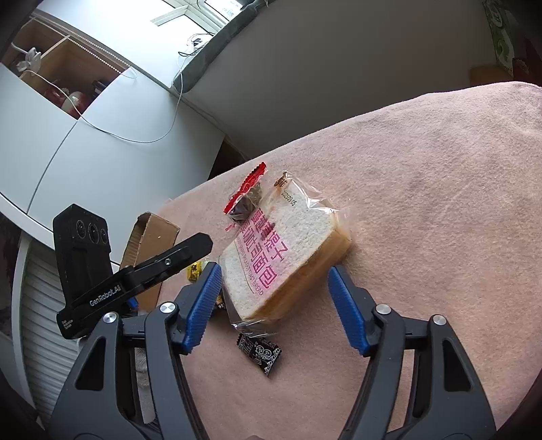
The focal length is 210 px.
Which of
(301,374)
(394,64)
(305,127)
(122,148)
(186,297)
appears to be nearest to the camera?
(186,297)

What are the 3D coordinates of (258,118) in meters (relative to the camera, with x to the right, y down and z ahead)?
(-0.050, -0.349, 0.705)

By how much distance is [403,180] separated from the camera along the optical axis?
131 mm

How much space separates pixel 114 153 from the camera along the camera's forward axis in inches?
18.33

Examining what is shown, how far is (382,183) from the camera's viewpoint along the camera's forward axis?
14.3 cm

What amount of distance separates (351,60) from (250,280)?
60.4 cm

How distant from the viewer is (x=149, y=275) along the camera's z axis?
11.9cm

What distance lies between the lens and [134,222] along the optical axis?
0.501 metres

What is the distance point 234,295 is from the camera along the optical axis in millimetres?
152

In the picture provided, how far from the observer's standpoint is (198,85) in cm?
59.4

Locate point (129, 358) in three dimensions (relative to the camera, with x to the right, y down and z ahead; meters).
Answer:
(-0.059, 0.059, 0.055)

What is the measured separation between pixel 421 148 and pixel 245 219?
0.545ft

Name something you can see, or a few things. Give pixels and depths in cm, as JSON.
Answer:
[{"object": "bagged bread", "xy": [288, 250], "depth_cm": 12.9}]

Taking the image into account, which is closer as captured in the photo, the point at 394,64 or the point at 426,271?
the point at 426,271

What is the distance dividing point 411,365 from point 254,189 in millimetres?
176

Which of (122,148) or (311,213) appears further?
(122,148)

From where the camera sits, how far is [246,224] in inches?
7.01

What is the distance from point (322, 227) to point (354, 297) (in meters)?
0.048
